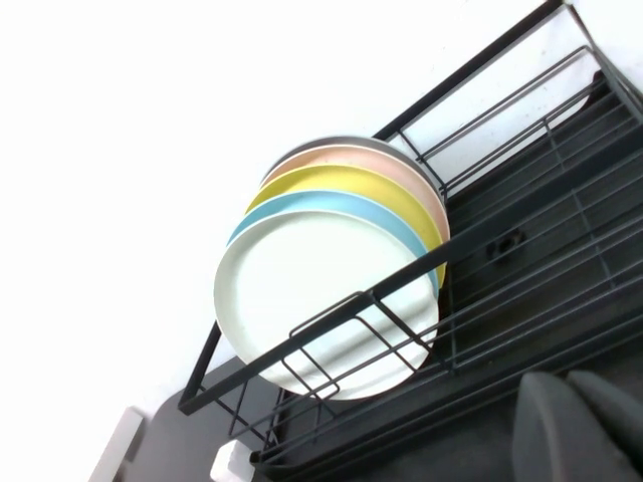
What's the distance to the rack at pixel (523, 252) from the camera position? Answer: approximately 0.544 meters
Can you tell how far the point at (369, 450) is from the camera? Answer: approximately 0.506 meters
distance from camera to the point at (76, 338)? Answer: approximately 0.904 meters
Give me the difference in range between the point at (343, 68) and the point at (261, 226), the first being farther. Answer: approximately 0.146 meters
i need the depth for the point at (413, 333) Answer: approximately 0.450 meters
How far into the scene is the point at (66, 180), counting from the camera? Answer: approximately 0.735 meters
